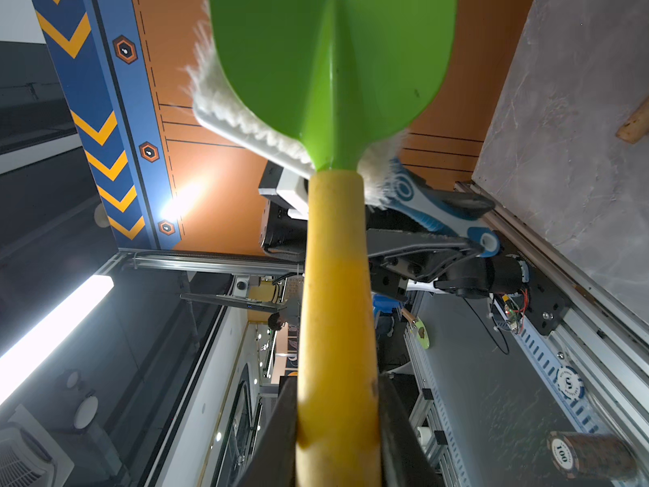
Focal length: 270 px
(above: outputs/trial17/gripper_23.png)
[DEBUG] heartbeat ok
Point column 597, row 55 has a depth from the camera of 13.4 inches.
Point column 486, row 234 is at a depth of 6.3 inches.
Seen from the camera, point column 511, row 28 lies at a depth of 21.0 inches.
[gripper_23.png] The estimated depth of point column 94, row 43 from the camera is 22.7 inches.
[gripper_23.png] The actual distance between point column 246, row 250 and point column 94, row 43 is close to 20.8 inches.
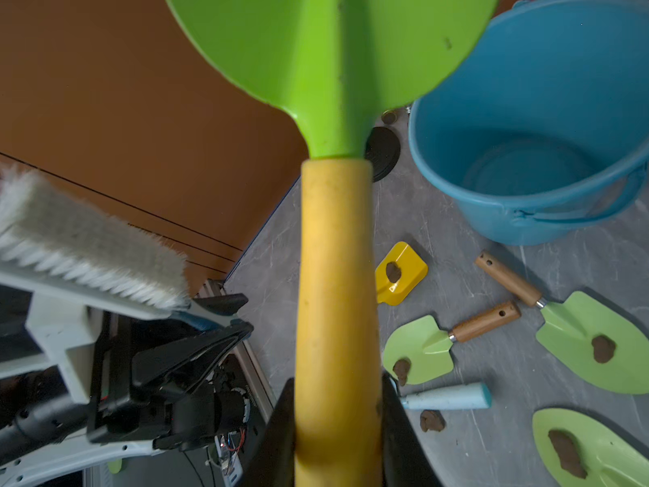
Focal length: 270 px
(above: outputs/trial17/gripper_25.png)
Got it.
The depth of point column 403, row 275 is 16.4 inches.
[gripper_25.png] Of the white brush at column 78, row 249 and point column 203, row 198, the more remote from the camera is point column 203, row 198.
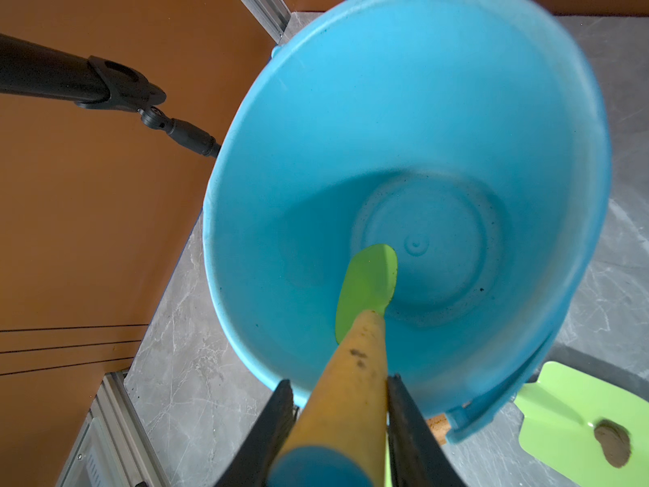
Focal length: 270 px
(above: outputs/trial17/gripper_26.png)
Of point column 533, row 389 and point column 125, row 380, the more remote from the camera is point column 125, row 380.
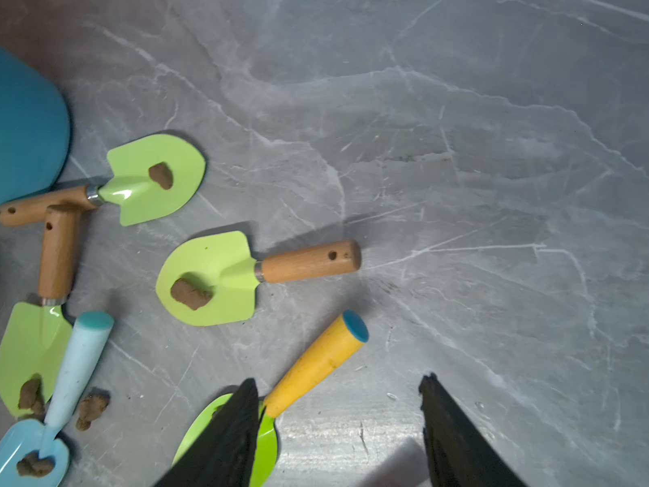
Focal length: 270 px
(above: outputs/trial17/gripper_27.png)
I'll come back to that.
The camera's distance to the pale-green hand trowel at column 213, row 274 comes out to 9.9 inches.
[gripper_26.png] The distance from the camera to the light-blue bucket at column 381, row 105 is 7.7 inches.
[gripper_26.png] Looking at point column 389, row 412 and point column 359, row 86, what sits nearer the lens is point column 389, row 412.
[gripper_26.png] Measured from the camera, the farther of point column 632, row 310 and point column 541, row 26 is point column 632, row 310.
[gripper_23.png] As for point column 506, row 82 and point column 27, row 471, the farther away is point column 27, row 471.
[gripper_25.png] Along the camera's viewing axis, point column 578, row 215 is 8.9 inches out.
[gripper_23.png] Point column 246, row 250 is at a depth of 32.6 inches.
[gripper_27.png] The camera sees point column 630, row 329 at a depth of 7.2 inches.
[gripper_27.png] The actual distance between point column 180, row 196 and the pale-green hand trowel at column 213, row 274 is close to 3.1 inches.
